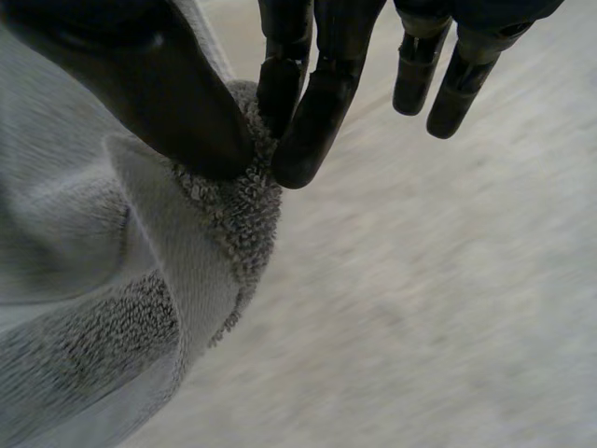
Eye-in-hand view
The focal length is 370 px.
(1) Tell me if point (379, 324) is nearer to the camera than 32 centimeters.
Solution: No
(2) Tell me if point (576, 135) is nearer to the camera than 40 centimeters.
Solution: No
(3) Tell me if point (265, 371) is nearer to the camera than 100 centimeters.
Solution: Yes
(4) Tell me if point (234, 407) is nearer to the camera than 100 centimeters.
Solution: Yes
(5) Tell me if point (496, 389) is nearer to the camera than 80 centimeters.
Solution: Yes
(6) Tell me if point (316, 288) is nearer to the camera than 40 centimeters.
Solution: No
